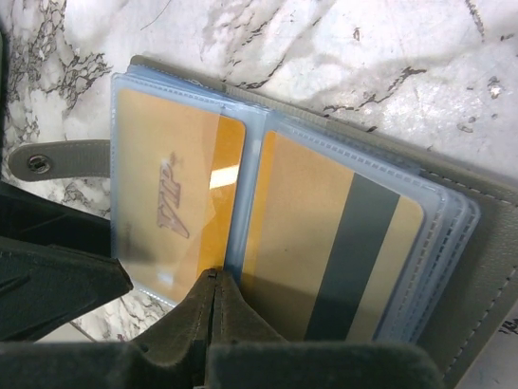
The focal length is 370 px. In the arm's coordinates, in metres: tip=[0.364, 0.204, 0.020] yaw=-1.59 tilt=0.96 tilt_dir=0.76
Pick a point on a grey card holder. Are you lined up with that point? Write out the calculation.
Grey card holder: at (493, 272)
Spot straight below the gripper: (232, 274)
Error right in the picture ≈ 0.090 m
Error up in the picture ≈ 0.024 m
Picture right, in the arm's axes = (cos(yaw), sin(yaw)) = (cos(-1.59), sin(-1.59)) = (-0.019, -1.000)
Picture up, in the arm's axes = (-sin(yaw), cos(yaw)) = (1.000, -0.019)
Move = error right × picture right + error up × picture up = 0.090 × (-0.019, -1.000) + 0.024 × (1.000, -0.019) = (0.022, -0.090) m
Target = tip + move = (0.364, 0.204) + (0.022, -0.090) = (0.386, 0.114) m
Distance to move = √(0.022² + (-0.090)²) = 0.093 m
Lined up (within 0.02 m)? 0.093 ≥ 0.02, so no
